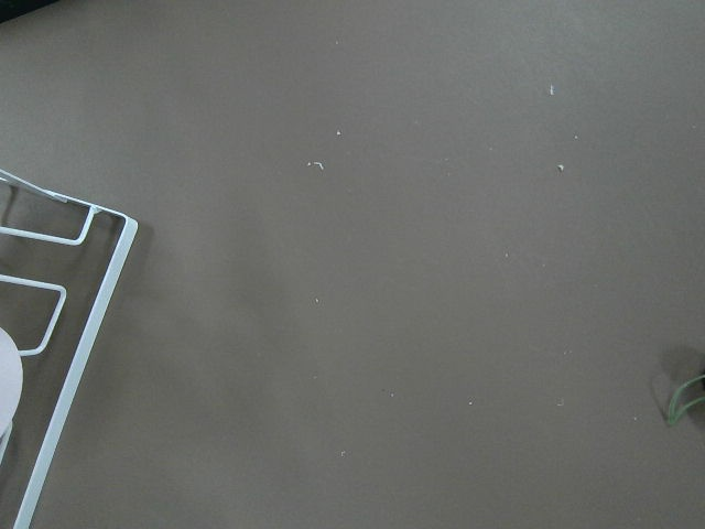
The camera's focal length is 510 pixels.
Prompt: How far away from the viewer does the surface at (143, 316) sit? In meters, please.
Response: Roughly 0.331m from the viewpoint.

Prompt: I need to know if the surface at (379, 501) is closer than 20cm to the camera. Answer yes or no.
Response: no

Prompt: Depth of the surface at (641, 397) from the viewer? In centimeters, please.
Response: It's about 30.9cm away.

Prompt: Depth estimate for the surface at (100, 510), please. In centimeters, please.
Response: About 31.2cm.

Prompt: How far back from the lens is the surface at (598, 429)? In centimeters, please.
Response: That's 30.7cm.

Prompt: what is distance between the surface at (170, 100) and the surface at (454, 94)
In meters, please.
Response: approx 0.196m

